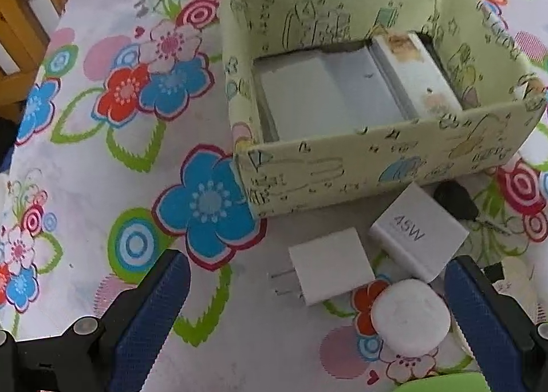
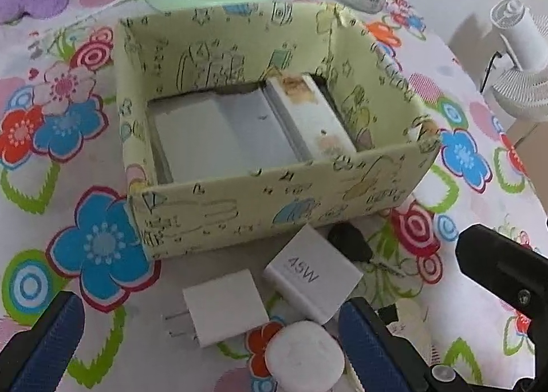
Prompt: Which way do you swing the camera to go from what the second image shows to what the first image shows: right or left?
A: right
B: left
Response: B

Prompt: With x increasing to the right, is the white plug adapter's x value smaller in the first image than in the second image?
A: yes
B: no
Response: B

